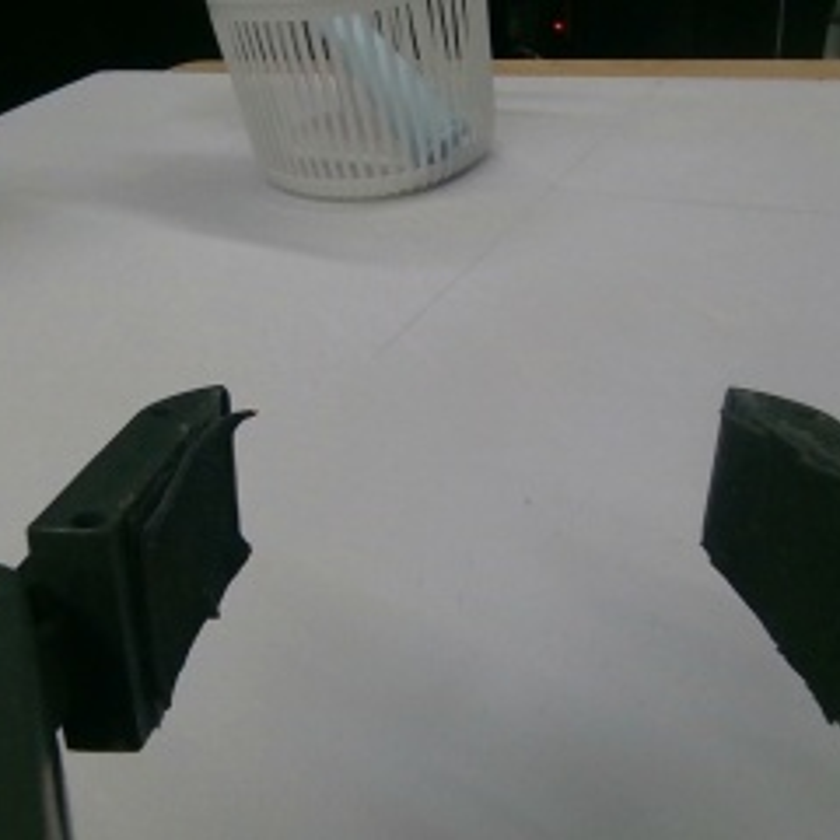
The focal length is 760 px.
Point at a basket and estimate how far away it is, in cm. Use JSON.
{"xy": [365, 89], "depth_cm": 31.5}
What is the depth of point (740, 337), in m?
0.23
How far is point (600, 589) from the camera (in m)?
0.17
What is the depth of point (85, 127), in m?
0.54
